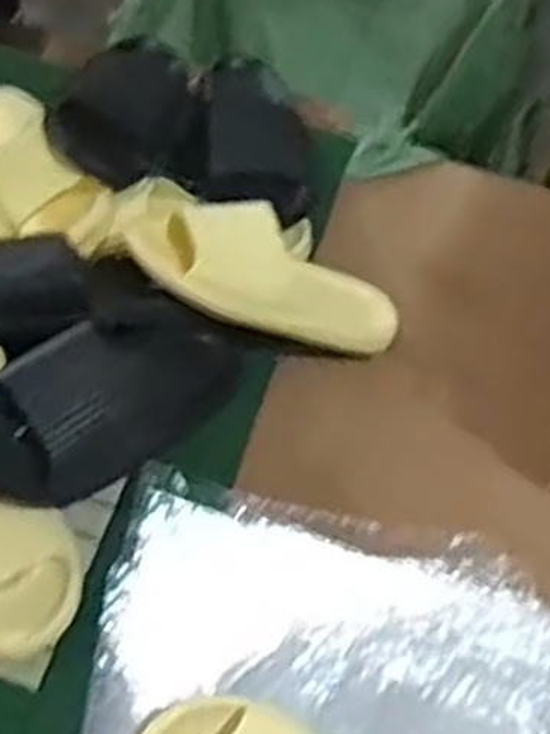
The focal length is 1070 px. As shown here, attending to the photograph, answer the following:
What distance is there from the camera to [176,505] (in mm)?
783

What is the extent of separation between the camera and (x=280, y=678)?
753mm

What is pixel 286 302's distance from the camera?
86.6 centimetres

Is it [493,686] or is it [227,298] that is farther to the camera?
[227,298]

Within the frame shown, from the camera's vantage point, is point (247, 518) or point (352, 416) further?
point (352, 416)

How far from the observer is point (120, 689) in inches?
28.70

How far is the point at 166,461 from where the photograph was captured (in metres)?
0.82

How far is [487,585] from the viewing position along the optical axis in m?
0.81

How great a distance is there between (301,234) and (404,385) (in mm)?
161

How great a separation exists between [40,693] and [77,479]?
152 mm

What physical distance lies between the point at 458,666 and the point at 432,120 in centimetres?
77.3

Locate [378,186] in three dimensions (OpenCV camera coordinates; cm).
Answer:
(9.9, -17.7, 106.3)

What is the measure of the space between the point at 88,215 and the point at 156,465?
0.800ft

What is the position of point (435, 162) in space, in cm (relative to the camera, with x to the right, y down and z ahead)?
(15.2, -19.8, 105.6)

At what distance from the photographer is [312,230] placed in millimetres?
971

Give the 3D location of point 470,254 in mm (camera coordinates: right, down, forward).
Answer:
(183, -107, 1047)

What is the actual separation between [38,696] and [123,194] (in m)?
0.43

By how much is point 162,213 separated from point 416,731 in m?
0.46

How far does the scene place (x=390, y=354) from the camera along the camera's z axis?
3.056ft

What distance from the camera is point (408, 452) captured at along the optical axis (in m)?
0.90
